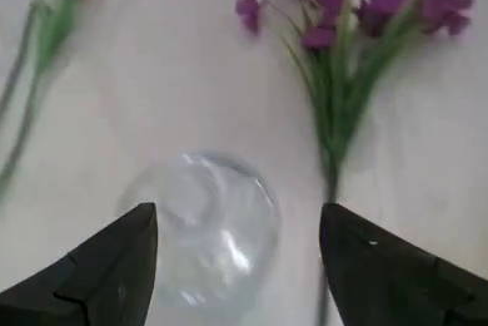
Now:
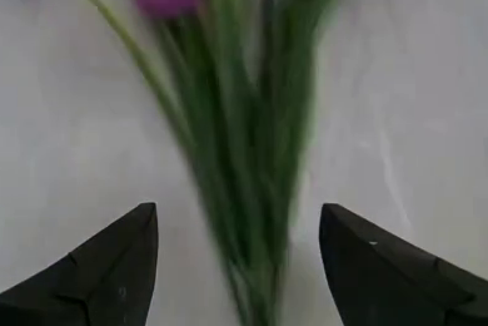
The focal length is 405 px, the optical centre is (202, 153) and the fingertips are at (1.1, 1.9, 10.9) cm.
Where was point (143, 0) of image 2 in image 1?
[304, 43]
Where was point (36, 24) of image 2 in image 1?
[253, 60]
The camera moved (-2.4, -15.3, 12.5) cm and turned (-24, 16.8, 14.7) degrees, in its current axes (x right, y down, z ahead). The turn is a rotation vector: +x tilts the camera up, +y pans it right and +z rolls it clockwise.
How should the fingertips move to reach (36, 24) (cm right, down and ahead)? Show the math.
Same point in image 1: (253, 60)
Lens distortion: small
With the camera's turn undone = (253, 60) rotated by (24, -16.8, -14.7) degrees = (73, -150)
Parallax in y = -150 − 24 = -174 px
Pixels from centre = -150 − 153 = -303 px
Depth = (focal length × move down − pixels from centre × move ahead) ÷ parallax = (405 × (-15.3) − (-303) × 12.5) ÷ (-174) = (-6196.5 − (-3787.5)) ÷ (-174) = -2409 ÷ (-174) = 13.8 cm
Right of the camera = (x − centre x) × depth ÷ focal length = (36 − 202) × 13.8 ÷ 405 = -5.7 cm
Down from the camera = (y − centre y) × depth ÷ focal length = (24 − 153) × 13.8 ÷ 405 = -4.4 cm
From the fingertips = (right, down, depth) − fingertips = (-5.7, -4.4, 13.8) − (1.1, 1.9, 10.9) = (-6.8, -6.3, 2.9) cm
Between the fingers? no
